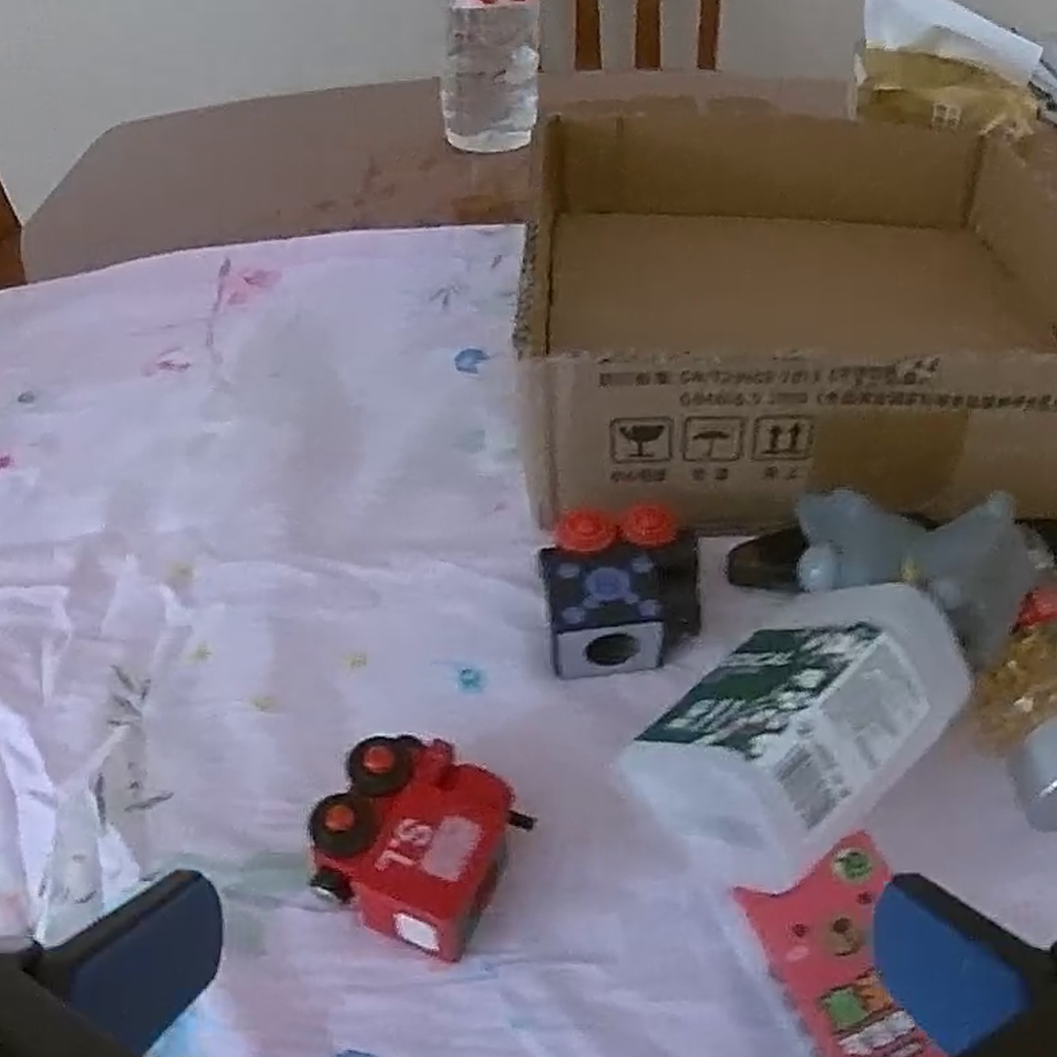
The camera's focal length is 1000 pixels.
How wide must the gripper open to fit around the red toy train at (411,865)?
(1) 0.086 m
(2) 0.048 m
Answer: (2)
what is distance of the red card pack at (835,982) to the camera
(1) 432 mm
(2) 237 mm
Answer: (2)
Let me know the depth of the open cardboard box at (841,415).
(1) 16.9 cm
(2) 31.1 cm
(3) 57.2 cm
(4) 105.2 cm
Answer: (2)
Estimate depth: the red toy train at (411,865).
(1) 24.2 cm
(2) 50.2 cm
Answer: (1)
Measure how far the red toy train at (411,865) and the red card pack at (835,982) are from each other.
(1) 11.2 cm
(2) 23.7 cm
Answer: (1)
